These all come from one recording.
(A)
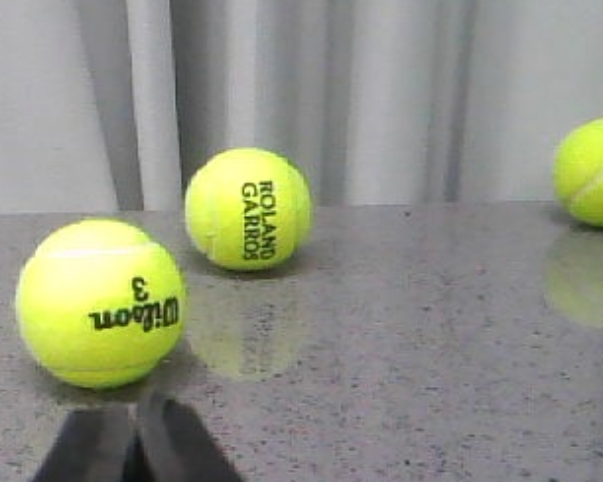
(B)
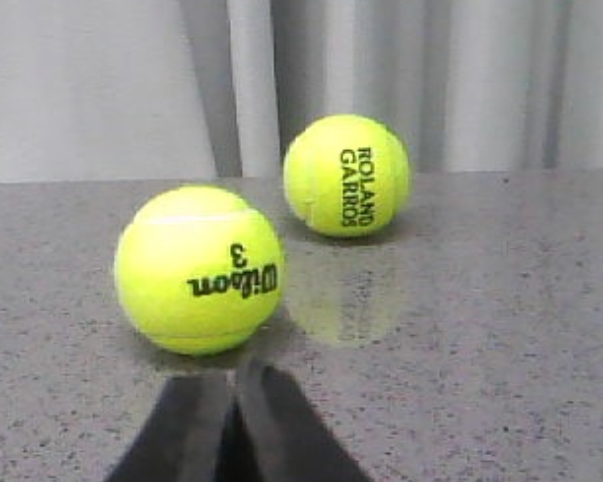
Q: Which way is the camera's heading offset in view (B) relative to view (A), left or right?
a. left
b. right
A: a.
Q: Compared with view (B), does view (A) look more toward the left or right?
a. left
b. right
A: b.
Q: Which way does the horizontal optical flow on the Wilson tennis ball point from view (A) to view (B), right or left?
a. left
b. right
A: b.
